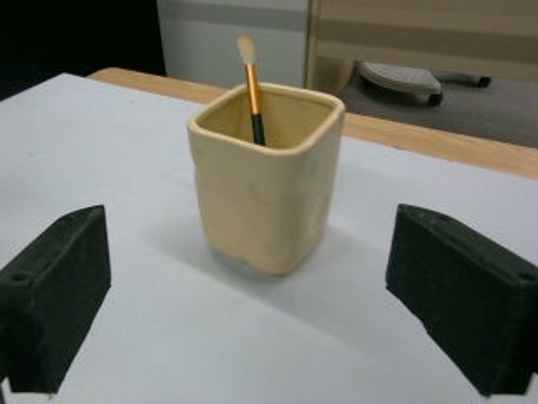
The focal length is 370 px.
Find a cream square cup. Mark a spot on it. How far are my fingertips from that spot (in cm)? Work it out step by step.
Where the fingertips would meet: at (245, 223), depth ≈ 11.2 cm
Cream square cup: at (263, 184), depth ≈ 21.0 cm
Ahead = object depth - fingertip depth = 21.0 - 11.2 = 9.8 cm
Right of the fingertips ≈ 1.8 cm
Down from the fingertips ≈ -1.6 cm
Distance = √(ahead² + right² + down²) = √(9.8² + 1.8² + (-1.6)²) = 10.1 cm
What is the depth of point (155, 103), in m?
0.514
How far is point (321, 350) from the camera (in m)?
0.220
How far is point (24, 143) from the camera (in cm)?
45.7
